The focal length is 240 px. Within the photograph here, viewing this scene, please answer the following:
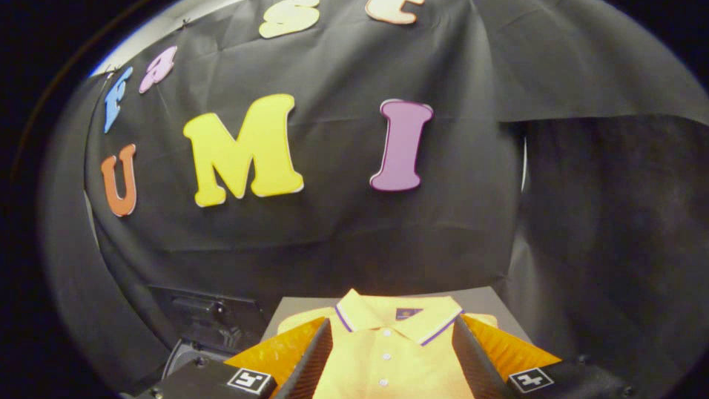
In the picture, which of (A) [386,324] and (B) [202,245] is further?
(B) [202,245]

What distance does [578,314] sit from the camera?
0.31m

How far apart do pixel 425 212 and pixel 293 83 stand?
563mm

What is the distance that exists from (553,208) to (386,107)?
0.52 metres

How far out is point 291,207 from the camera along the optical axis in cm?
66.5

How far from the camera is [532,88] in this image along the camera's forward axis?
379mm

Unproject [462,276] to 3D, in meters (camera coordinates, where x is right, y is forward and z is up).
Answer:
(0.337, 0.664, -0.276)

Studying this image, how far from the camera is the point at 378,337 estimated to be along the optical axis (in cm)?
22.5

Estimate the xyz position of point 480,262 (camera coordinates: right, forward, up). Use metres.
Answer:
(0.382, 0.636, -0.216)

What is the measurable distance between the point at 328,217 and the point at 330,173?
0.14 m

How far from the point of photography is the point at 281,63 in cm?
54.3

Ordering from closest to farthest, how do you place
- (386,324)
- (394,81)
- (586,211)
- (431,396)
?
(431,396)
(386,324)
(586,211)
(394,81)

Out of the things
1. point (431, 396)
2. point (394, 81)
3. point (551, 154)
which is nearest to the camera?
point (431, 396)

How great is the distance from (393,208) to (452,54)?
1.870 feet

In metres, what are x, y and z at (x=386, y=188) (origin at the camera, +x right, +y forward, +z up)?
(0.087, 0.647, 0.036)

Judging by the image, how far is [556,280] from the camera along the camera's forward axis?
410 mm

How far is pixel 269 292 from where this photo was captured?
750 millimetres

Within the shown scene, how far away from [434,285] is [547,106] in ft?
2.26

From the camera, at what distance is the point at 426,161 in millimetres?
617

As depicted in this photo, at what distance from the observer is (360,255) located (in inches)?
28.04

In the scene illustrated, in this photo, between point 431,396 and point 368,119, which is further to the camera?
point 368,119

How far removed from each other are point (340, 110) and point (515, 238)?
65.5 cm

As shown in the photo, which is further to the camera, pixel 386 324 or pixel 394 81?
pixel 394 81
